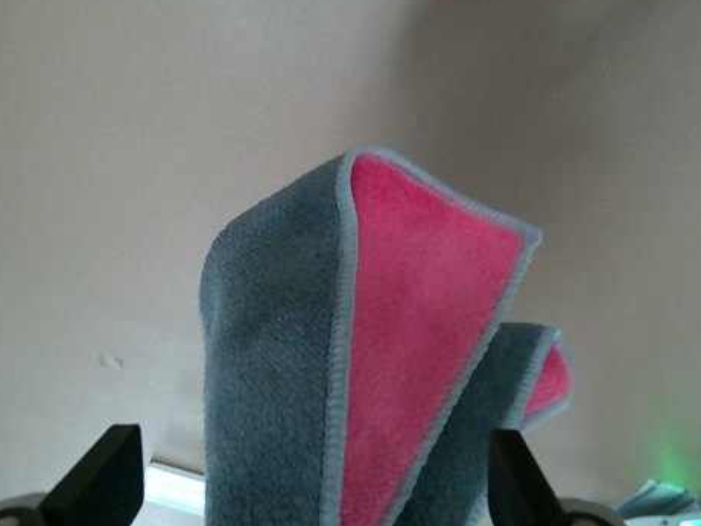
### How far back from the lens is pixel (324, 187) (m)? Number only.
0.20

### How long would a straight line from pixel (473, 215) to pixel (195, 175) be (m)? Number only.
0.32

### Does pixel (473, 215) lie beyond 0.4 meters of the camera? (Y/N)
N.

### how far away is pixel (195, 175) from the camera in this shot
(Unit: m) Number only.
0.48

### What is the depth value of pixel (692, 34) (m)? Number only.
0.35

